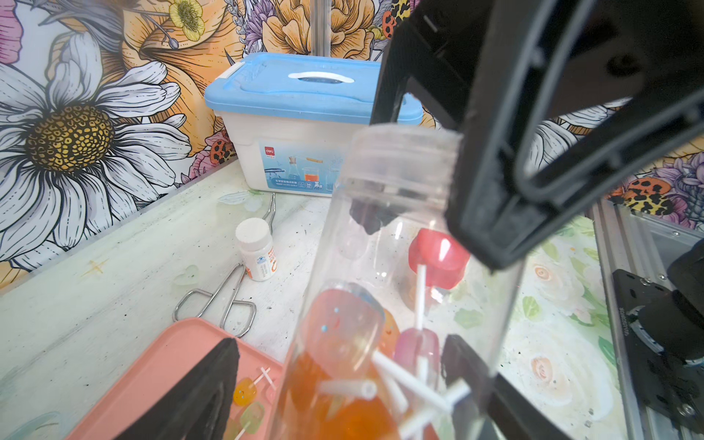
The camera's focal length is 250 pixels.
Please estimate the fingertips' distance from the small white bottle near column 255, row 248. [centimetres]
~25.2 cm
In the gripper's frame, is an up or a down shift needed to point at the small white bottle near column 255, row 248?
down
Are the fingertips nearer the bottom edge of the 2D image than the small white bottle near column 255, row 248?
yes
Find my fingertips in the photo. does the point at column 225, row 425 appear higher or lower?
lower
